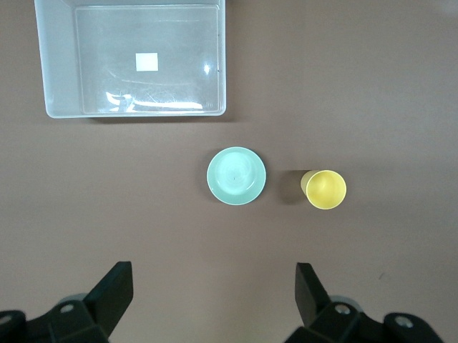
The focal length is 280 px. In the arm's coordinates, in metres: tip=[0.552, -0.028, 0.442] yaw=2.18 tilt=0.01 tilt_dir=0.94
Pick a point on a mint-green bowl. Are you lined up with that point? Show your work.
Mint-green bowl: at (236, 173)
Going straight down, the gripper lands at: (226, 183)
Gap right in the picture ≈ 0.022 m
Gap up in the picture ≈ 0.021 m
Picture right, in the arm's axes = (cos(yaw), sin(yaw)) = (cos(2.18), sin(2.18)) = (-0.572, 0.820)
Picture up, in the arm's axes = (-sin(yaw), cos(yaw)) = (-0.820, -0.572)
Move = gap right * picture right + gap up * picture up = 0.022 * (-0.572, 0.820) + 0.021 * (-0.820, -0.572) = (-0.030, 0.006) m
New position = tip + move = (0.552, -0.028) + (-0.030, 0.006) = (0.522, -0.022) m
Length of the move = sqrt((-0.030)^2 + 0.006^2) = 0.031 m
Lined up (within 0.02 m)? 0.031 >= 0.02, so no
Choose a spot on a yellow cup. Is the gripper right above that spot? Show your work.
Yellow cup: at (323, 187)
Going straight down, the gripper lands at: (226, 183)
Gap right in the picture ≈ 0.199 m
Gap up in the picture ≈ -0.007 m
Picture right, in the arm's axes = (cos(yaw), sin(yaw)) = (cos(2.18), sin(2.18)) = (-0.572, 0.820)
Picture up, in the arm's axes = (-sin(yaw), cos(yaw)) = (-0.820, -0.572)
Move = gap right * picture right + gap up * picture up = 0.199 * (-0.572, 0.820) + (-0.007) * (-0.820, -0.572) = (-0.108, 0.167) m
New position = tip + move = (0.552, -0.028) + (-0.108, 0.167) = (0.444, 0.139) m
Length of the move = sqrt((-0.108)^2 + 0.167^2) = 0.199 m
Lined up (within 0.02 m)? 0.199 >= 0.02, so no
